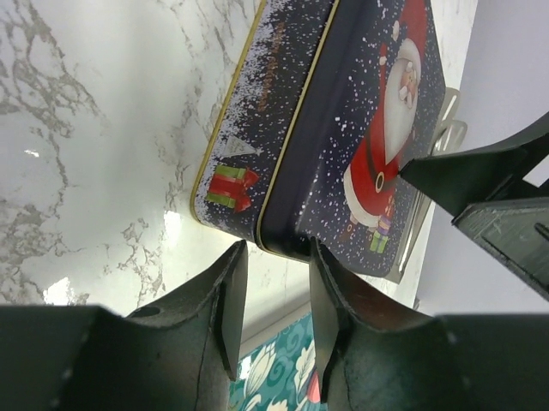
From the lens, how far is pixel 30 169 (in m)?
0.11

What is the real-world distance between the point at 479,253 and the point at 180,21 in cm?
73.9

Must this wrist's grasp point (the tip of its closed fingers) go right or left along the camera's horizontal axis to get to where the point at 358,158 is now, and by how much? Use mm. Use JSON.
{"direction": "right", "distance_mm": 41}

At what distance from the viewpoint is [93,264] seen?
13.6 centimetres

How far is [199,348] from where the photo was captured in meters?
0.06

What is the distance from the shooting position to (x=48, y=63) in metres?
0.11

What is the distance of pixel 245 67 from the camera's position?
0.17m

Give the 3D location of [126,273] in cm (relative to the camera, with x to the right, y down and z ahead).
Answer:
(-6.8, 3.0, 14.9)

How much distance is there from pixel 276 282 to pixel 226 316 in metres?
0.17

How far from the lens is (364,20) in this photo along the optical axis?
14.2 centimetres

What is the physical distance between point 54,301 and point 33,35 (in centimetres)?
9.3

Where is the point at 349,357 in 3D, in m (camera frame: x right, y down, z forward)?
(0.013, 0.027, 0.061)

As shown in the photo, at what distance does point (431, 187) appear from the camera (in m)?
0.23

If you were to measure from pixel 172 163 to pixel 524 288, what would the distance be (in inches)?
30.02

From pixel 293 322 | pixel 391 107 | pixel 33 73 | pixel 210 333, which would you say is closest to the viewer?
pixel 210 333

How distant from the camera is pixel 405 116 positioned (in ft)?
0.68

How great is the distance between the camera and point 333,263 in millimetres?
112

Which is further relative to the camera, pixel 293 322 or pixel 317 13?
pixel 293 322

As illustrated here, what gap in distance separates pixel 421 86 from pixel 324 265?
16.8cm

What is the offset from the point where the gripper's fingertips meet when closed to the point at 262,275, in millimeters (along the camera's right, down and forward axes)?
(-10, 29, 87)

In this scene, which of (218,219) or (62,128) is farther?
(218,219)

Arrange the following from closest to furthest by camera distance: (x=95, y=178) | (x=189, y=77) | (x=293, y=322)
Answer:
(x=95, y=178)
(x=189, y=77)
(x=293, y=322)

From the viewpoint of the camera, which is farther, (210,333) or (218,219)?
(218,219)

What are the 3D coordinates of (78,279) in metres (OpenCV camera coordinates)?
(-0.080, 0.029, 0.132)

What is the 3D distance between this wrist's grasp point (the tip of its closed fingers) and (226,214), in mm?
27

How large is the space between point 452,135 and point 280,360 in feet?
1.41

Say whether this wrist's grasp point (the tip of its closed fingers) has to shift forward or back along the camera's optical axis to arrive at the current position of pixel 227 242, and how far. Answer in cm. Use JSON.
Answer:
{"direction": "forward", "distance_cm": 4.9}
